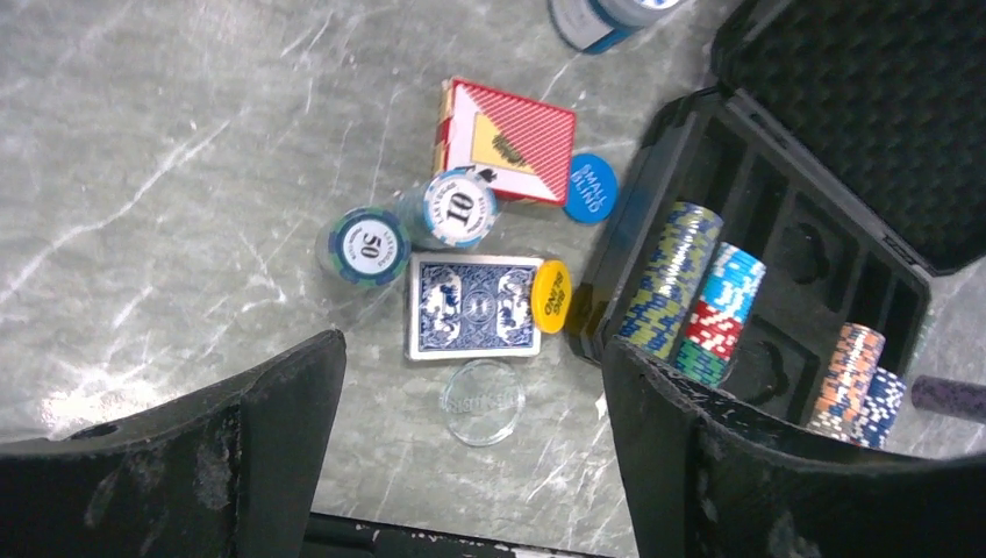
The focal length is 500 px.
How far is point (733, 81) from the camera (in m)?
0.347
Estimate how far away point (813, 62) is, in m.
0.357
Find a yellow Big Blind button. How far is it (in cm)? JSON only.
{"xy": [552, 281], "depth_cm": 33.9}
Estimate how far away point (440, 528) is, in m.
0.338
